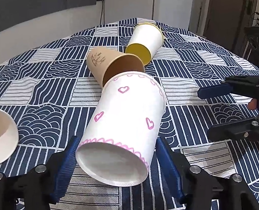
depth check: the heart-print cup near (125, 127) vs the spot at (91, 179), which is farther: Seen from the camera, of the heart-print cup near (125, 127) and the spot at (91, 179) the further one is the spot at (91, 179).
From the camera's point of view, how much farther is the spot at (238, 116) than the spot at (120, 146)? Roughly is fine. How much farther the spot at (238, 116) is than the spot at (120, 146) from the camera: 12 cm.
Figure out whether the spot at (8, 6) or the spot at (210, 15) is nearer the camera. Of the spot at (210, 15) and the spot at (8, 6), nearest the camera position is the spot at (8, 6).
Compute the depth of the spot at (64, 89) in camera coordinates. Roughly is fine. The camera depth at the spot at (64, 89) is 24 cm.
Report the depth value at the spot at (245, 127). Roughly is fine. The spot at (245, 127) appears at a camera distance of 11 cm.
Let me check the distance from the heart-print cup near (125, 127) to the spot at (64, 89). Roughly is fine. The heart-print cup near (125, 127) and the spot at (64, 89) are 17 cm apart.
